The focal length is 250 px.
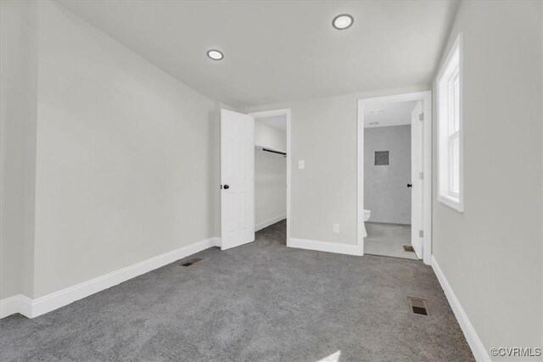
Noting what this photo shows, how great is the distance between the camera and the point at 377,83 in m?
3.01

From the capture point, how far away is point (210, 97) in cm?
362

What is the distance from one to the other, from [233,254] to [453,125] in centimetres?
280

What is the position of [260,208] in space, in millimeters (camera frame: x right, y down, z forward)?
(-211, 541, 5051)

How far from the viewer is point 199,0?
6.15 ft

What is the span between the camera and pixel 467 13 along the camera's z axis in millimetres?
1607

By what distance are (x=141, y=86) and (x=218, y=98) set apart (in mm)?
1208

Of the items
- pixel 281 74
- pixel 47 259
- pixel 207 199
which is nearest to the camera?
pixel 47 259

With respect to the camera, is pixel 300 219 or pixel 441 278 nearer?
pixel 441 278

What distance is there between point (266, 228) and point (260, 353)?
356 centimetres

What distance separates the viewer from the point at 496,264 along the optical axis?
1.18 metres

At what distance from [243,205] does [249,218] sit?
0.76 feet

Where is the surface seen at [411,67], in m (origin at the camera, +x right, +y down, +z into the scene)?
(1.45, -1.17, 2.62)

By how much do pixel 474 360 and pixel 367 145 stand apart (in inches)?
199

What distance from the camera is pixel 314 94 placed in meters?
3.40

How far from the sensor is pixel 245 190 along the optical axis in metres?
3.86

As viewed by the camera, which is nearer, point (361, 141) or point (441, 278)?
point (441, 278)

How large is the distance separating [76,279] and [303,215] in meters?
2.59

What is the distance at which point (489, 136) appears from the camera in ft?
4.19

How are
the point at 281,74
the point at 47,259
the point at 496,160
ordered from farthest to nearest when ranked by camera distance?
the point at 281,74 → the point at 47,259 → the point at 496,160

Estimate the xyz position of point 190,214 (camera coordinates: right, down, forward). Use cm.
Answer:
(-106, 44, 331)

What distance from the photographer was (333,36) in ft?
7.26

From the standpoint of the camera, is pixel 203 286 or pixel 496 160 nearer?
pixel 496 160
